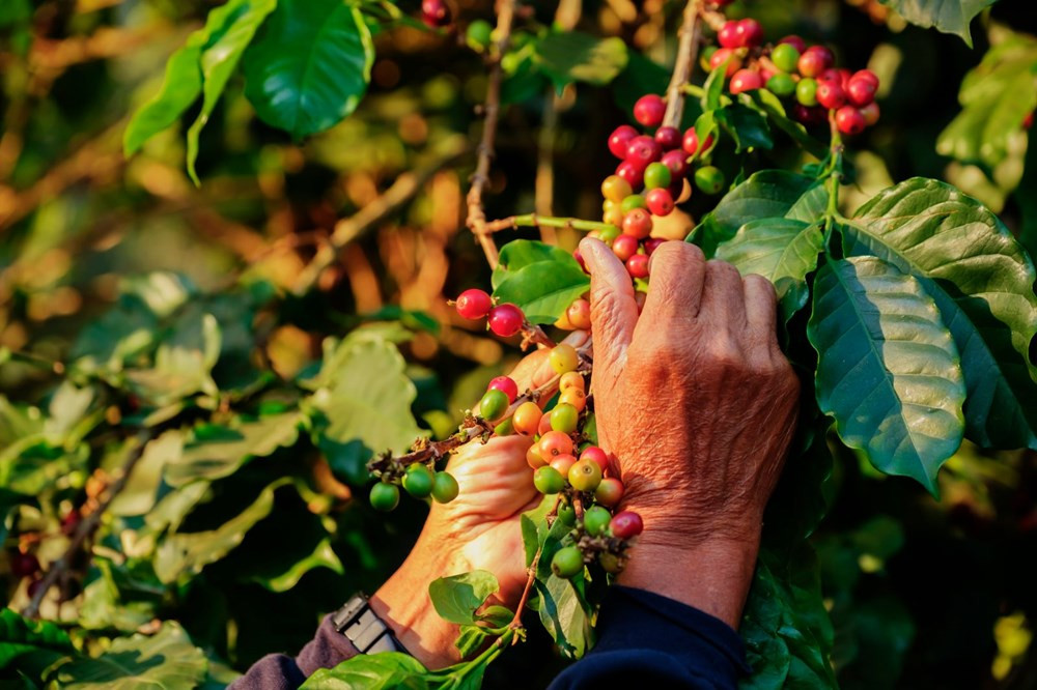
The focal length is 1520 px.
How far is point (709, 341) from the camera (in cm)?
66.2
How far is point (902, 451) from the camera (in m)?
0.640
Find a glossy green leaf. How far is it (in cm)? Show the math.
Pixel: (886, 367)
Edge pixels: (846, 259), (933, 491)
Size in pixels = √((933 - 846)² + (491 - 259)²) = 248 px
True size ≈ 10.7 cm
Depth = focal length × true size / size in pixels = 1520 × 10.7 / 248 = 65.6 cm
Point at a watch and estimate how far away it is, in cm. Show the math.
Pixel: (364, 627)
Edge pixels: (340, 608), (405, 653)
Size in pixels = √((405 - 340)² + (653 - 608)²) = 79 px
True size ≈ 3.9 cm
Depth = focal length × true size / size in pixels = 1520 × 3.9 / 79 = 75.0 cm
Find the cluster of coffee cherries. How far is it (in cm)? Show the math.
Pixel: (794, 77)
Edge pixels: (718, 41), (877, 112)
Size in pixels = √((877 - 718)² + (112 - 41)²) = 174 px
True size ≈ 8.8 cm
Depth = focal length × true size / size in pixels = 1520 × 8.8 / 174 = 76.9 cm
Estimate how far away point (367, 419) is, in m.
0.877
